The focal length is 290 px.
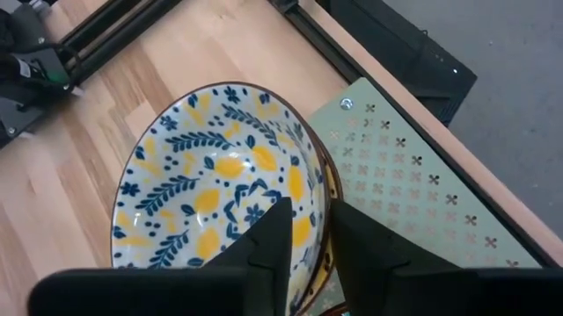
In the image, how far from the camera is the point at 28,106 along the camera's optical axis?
16.96 inches

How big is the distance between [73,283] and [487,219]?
0.200 m

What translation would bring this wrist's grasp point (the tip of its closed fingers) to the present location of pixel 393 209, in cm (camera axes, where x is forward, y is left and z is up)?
(7.3, -6.0, -1.3)

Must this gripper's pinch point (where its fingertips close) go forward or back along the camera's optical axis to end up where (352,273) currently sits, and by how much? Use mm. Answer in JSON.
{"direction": "back", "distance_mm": 29}

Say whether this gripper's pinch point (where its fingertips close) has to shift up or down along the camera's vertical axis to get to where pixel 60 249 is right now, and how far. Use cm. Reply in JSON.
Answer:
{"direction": "down", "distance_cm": 10.6}

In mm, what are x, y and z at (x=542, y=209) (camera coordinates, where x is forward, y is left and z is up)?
(837, -767, -145)

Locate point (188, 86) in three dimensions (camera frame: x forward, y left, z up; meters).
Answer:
(0.401, 0.133, 0.104)

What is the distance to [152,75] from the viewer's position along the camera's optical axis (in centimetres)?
41.9

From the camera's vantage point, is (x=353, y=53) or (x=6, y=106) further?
(x=6, y=106)

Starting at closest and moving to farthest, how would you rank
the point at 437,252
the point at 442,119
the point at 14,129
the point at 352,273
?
1. the point at 352,273
2. the point at 437,252
3. the point at 14,129
4. the point at 442,119

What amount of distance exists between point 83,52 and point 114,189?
0.231 meters

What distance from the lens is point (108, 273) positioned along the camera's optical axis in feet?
0.116

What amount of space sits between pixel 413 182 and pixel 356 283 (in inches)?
4.93

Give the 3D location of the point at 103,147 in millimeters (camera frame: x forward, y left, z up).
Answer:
(413, 261, 18)

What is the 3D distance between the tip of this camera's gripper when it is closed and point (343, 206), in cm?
1.7

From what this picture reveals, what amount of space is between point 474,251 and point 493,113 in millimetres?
957

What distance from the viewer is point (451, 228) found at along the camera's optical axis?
0.173 meters

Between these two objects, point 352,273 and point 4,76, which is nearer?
point 352,273

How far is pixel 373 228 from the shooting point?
0.078 metres

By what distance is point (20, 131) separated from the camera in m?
0.428

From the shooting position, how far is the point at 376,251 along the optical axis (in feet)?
0.216

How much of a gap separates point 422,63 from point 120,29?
564 millimetres

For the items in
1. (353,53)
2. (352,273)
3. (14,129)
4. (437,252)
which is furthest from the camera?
(14,129)

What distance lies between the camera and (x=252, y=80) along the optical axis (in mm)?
380

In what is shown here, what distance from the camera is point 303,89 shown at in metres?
0.361

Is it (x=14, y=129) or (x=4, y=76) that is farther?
(x=14, y=129)

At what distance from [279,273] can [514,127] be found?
43.73 inches
